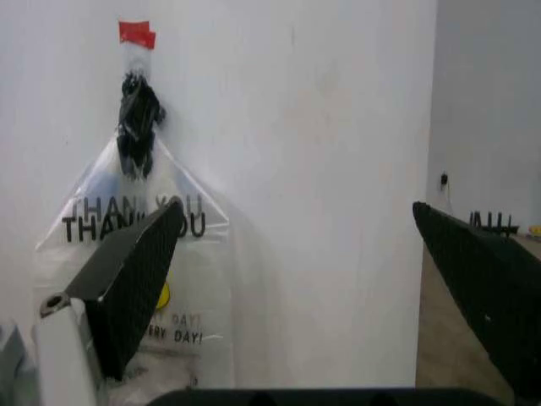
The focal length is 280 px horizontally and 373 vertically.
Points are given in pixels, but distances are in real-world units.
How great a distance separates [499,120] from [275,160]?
40.4 centimetres

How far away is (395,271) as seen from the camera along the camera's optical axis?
500 mm

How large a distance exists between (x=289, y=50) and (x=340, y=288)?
1.070ft

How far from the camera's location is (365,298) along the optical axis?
1.649 feet

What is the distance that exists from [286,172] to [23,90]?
1.497 ft

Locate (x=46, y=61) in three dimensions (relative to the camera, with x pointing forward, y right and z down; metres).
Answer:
(0.454, -0.369, -0.181)

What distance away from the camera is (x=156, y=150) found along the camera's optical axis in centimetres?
44.1

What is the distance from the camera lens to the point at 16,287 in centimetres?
48.5

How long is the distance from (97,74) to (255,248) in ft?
1.14

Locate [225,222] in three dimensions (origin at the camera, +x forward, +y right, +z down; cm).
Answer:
(43.2, -6.6, 1.9)

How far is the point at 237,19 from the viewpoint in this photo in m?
0.46

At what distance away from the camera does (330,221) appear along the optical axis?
489mm

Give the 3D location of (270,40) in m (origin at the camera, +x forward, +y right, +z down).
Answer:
(0.459, 0.004, -0.208)

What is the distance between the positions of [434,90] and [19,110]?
710 millimetres

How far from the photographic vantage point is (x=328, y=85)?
18.44 inches

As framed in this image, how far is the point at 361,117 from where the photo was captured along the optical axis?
47.4 centimetres

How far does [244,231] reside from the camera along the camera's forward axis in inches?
19.14

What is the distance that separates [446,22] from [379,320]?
0.41m
